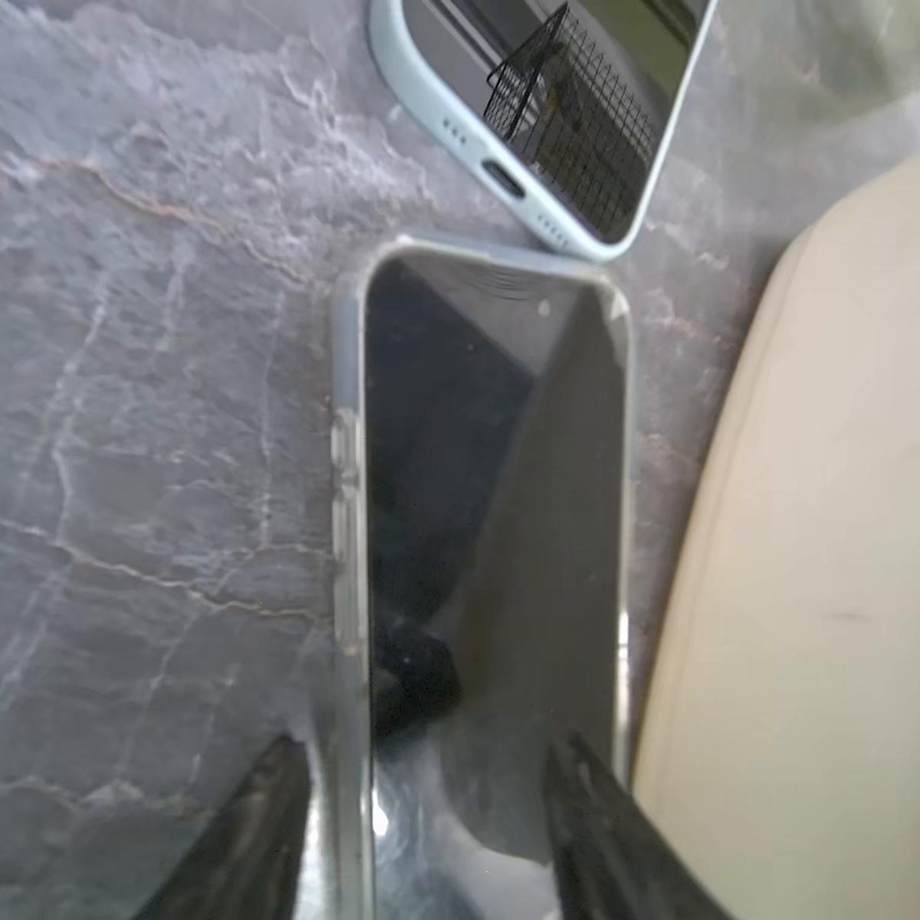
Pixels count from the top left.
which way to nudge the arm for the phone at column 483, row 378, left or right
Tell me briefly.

The phone at column 483, row 378? right.

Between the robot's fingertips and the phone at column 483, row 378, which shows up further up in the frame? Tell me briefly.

In the frame, the phone at column 483, row 378 appears further up.

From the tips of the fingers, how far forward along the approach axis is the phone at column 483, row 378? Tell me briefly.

3.8 cm in the pointing direction.

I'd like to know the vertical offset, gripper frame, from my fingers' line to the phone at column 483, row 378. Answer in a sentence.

The phone at column 483, row 378 is 5.6 cm up.

